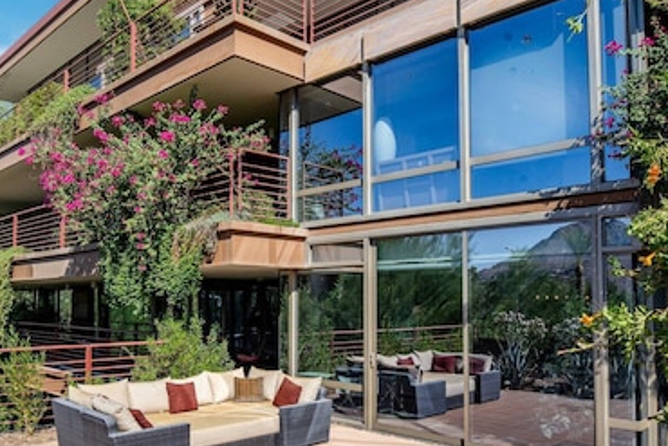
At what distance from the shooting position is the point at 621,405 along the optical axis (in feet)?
22.7

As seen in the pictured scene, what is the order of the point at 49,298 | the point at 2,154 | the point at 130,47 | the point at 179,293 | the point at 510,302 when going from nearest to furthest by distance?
the point at 510,302 < the point at 179,293 < the point at 130,47 < the point at 2,154 < the point at 49,298

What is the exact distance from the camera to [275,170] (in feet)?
35.3

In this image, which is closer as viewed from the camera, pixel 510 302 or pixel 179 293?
pixel 510 302

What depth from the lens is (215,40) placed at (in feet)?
32.0

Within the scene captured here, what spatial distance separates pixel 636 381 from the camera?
6864 millimetres

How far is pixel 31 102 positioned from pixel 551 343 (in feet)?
45.5

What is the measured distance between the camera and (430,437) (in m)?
8.49

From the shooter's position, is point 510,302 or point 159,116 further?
point 159,116

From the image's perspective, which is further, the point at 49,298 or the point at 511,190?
the point at 49,298

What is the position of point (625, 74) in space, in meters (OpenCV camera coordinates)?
(3.10, -1.58, 6.82)

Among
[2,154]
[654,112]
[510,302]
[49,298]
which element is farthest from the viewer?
[49,298]

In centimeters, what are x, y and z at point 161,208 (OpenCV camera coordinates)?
(-284, -23, 961)

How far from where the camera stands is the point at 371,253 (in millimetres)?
9360

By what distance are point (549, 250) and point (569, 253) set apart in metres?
0.25

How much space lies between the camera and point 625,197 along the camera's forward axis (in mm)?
6946

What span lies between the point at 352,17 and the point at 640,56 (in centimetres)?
627

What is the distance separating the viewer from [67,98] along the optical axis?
13.1m

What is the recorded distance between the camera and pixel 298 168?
10.5 m

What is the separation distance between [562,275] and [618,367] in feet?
3.92

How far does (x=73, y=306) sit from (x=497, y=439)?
14.3 meters

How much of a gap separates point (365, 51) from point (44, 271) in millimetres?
9266

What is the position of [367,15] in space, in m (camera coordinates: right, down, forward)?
(0.59, -3.86, 11.44)
